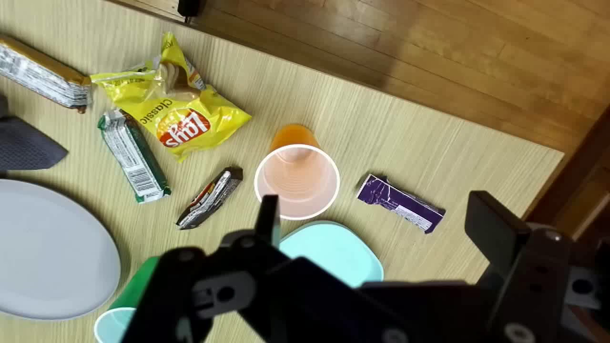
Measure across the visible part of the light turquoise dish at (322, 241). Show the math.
True size ≈ 16.1 cm
Opposite edges: (295, 231), (383, 273)
Size in the image = sqrt((383 - 295)^2 + (273 - 231)^2) = 98 px
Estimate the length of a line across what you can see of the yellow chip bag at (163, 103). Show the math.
True size ≈ 8.6 cm
Opposite edges: (142, 124), (197, 71)
Size in the image = sqrt((197 - 142)^2 + (124 - 71)^2) = 76 px
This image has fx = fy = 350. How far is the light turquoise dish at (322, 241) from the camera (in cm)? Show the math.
Distance = focal length * true size / size in the image = 350 * 16.1 / 98 = 57.5 cm
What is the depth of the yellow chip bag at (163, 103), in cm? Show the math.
Distance = focal length * true size / size in the image = 350 * 8.6 / 76 = 39.6 cm
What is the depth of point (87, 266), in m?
0.552
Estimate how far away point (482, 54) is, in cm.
112.2
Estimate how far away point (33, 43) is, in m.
0.408
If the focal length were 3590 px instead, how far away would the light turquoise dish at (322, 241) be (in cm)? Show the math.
Distance = focal length * true size / size in the image = 3590 * 16.1 / 98 = 589.8 cm
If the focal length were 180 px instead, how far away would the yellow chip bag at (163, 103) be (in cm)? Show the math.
Distance = focal length * true size / size in the image = 180 * 8.6 / 76 = 20.4 cm
